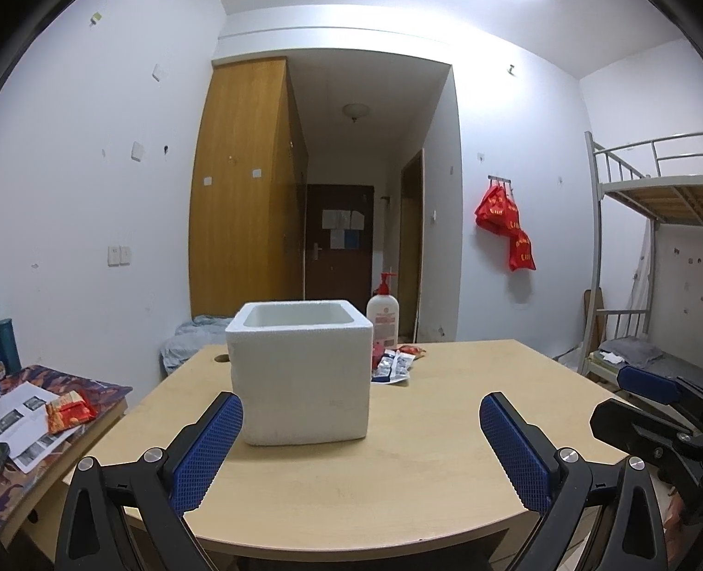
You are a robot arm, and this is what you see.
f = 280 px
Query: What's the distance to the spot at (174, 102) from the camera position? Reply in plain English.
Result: The depth of the spot at (174, 102) is 122.5 centimeters.
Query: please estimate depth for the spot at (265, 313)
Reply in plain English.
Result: The camera is separated from the spot at (265, 313) by 45.3 centimeters.
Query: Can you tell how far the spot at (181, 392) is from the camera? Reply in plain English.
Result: The camera sees the spot at (181, 392) at a depth of 43.9 centimeters.
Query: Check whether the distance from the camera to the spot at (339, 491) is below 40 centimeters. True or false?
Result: True.
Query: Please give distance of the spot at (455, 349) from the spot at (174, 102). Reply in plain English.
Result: Measured point to point, the spot at (455, 349) and the spot at (174, 102) are 197.2 centimeters apart.
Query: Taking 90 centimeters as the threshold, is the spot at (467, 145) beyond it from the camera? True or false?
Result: True.
